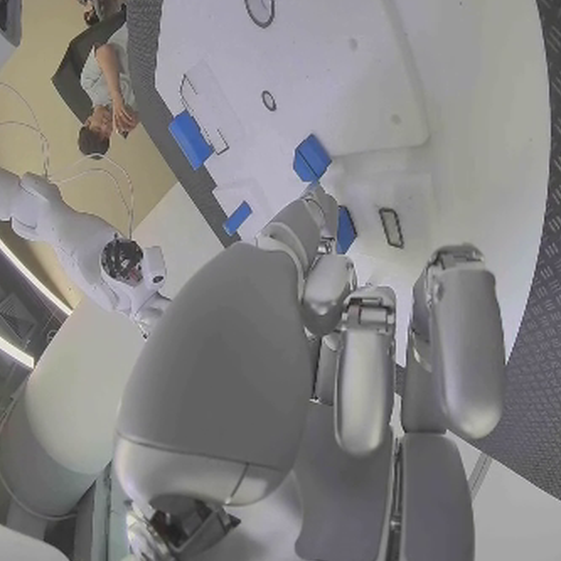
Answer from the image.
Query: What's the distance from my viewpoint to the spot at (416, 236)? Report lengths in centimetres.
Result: I'd say 11.1 centimetres.
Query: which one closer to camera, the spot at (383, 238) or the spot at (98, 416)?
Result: The spot at (383, 238) is nearer.
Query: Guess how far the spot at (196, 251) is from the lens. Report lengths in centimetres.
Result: The depth is 145.6 centimetres.
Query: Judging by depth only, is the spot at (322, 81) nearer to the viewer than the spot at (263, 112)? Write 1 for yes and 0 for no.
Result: 1
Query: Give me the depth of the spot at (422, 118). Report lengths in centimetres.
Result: I'd say 7.4 centimetres.
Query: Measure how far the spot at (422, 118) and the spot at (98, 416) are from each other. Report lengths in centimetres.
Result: roughly 195.6 centimetres
